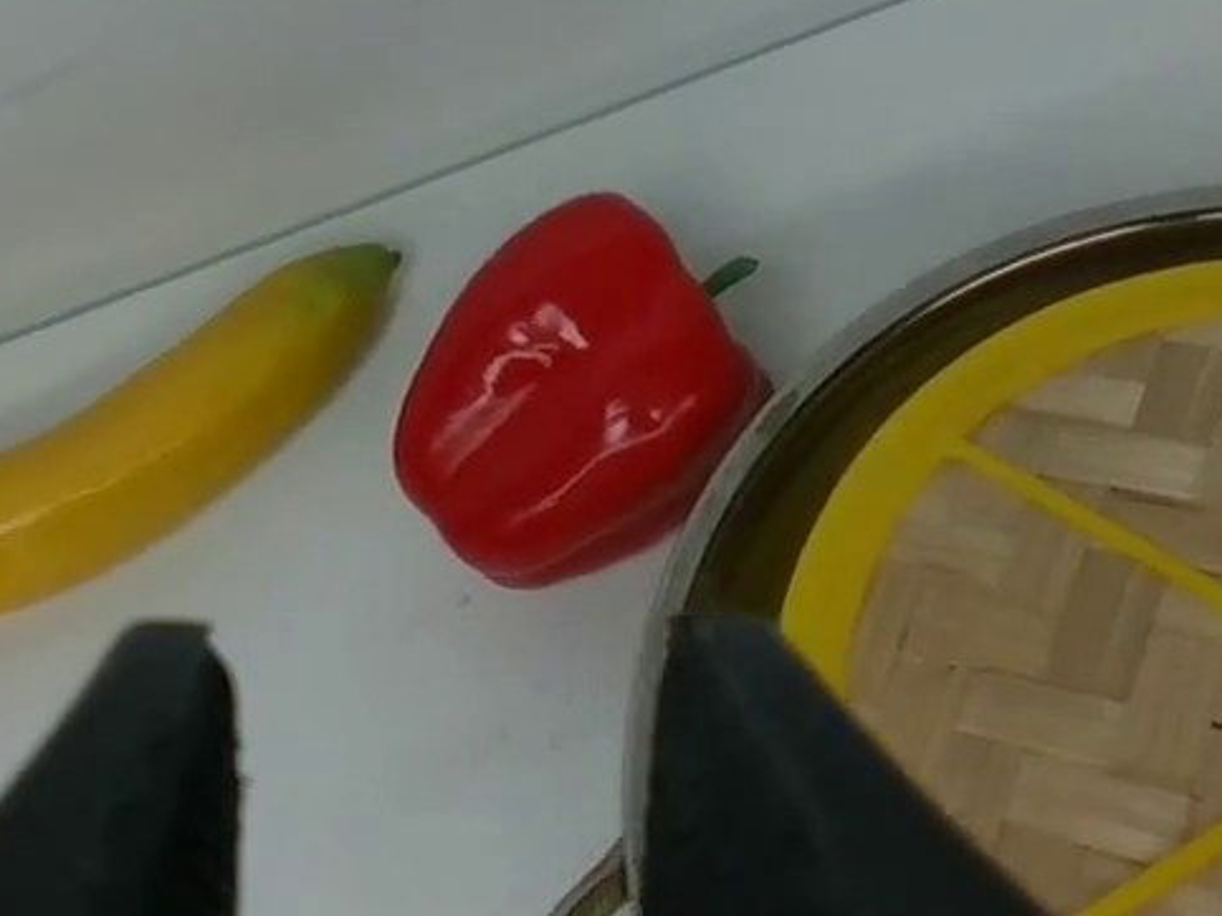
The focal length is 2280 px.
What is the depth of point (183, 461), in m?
0.570
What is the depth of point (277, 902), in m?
0.534
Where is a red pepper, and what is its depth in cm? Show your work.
Pixel: (588, 380)
Edges: (468, 560), (675, 251)
Apparent span = sqrt((675 - 468)^2 + (560 - 251)^2) = 372 px
Physical span ≈ 8.8 cm
Depth = focal length * physical span / apparent span = 2280 * 8.8 / 372 = 53.9 cm
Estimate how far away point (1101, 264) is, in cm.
51.1
